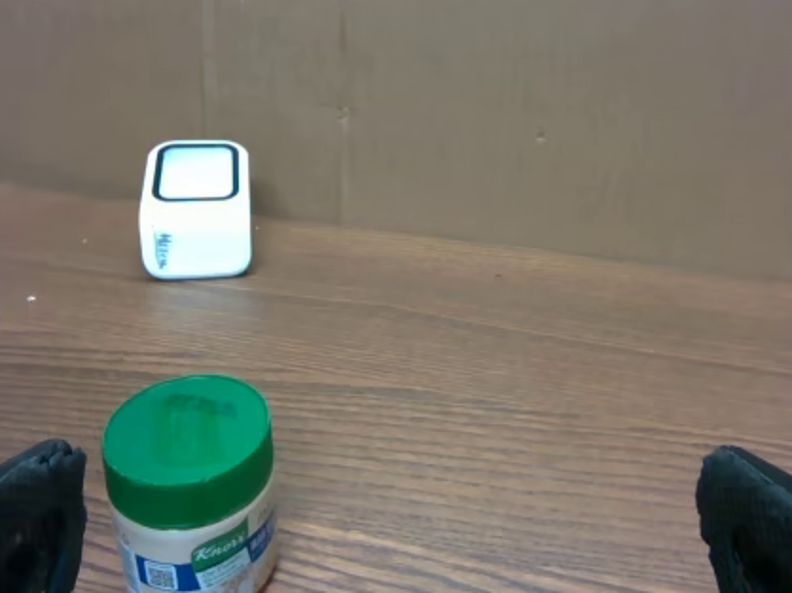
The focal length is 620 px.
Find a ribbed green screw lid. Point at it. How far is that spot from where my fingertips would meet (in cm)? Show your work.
Where the fingertips would meet: at (404, 475), depth ≈ 9.5 cm
Ribbed green screw lid: at (190, 431), depth ≈ 24.7 cm
Forward = object depth − fingertip depth = 24.7 − 9.5 = 15.2 cm
Right of the fingertips ≈ -8.6 cm
Down from the fingertips ≈ 3.8 cm
Straight-line distance = √(forward² + right² + down²) = √(15.2² + (-8.6)² + 3.8²) = 17.9 cm
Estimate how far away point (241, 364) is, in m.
0.426
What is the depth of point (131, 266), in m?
0.547
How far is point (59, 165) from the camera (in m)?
0.701
